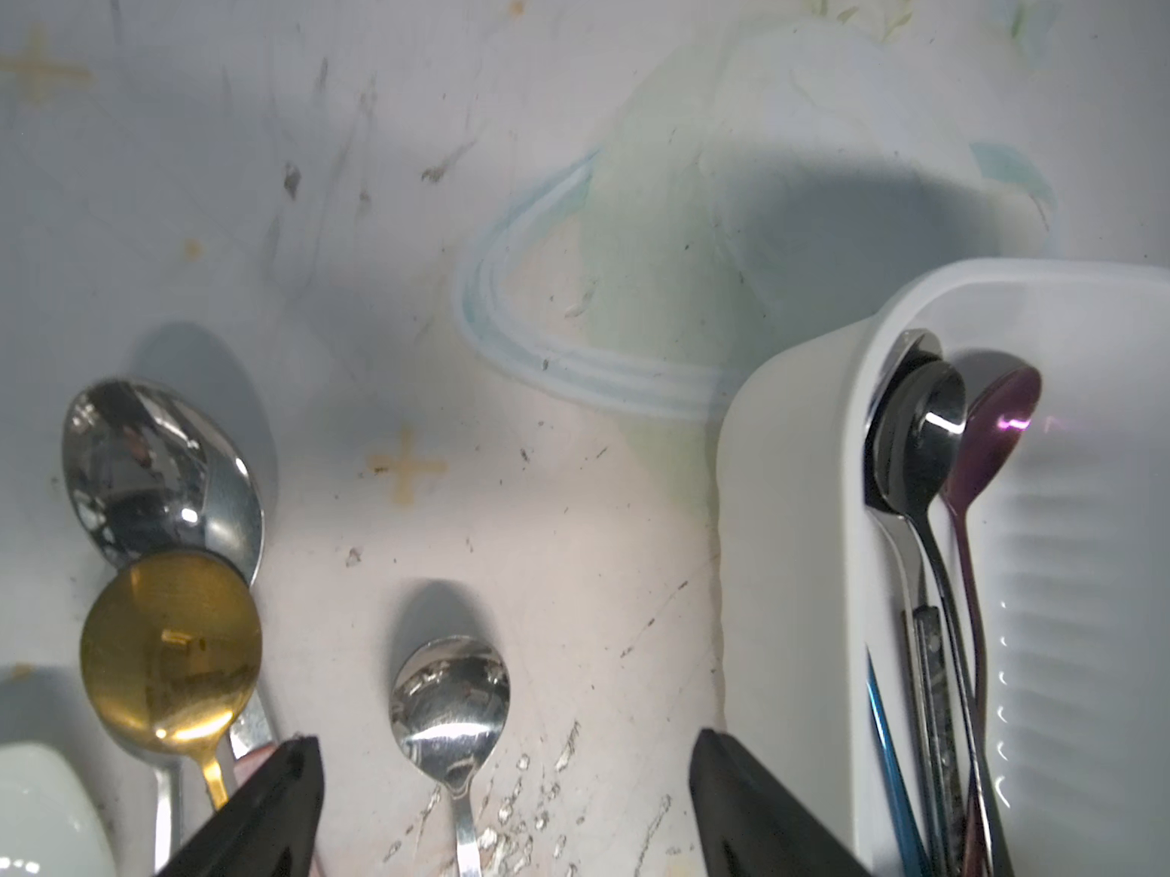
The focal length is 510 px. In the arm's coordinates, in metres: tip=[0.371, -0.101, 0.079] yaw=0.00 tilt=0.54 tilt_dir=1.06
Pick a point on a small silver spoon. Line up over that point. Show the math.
Small silver spoon: pixel (451, 696)
Spot straight below the gripper: (460, 634)
Offset right in the image: about -0.003 m
Offset up in the image: about -0.014 m
Image right, in the arm's axes = (cos(yaw), sin(yaw)) = (cos(0.00), sin(0.00)) = (1.000, 0.000)
Image up, in the arm's axes = (-sin(yaw), cos(yaw)) = (0.000, 1.000)
Move = offset right * image right + offset up * image up = -0.003 * (1.000, 0.000) + (-0.014) * (0.000, 1.000) = (-0.003, -0.014) m
Target = tip + move = (0.371, -0.101) + (-0.003, -0.014) = (0.368, -0.115) m
Distance to move = sqrt((-0.003)^2 + (-0.014)^2) = 0.014 m
Lined up before the move (within 0.02 m)? 0.014 < 0.02, so yes
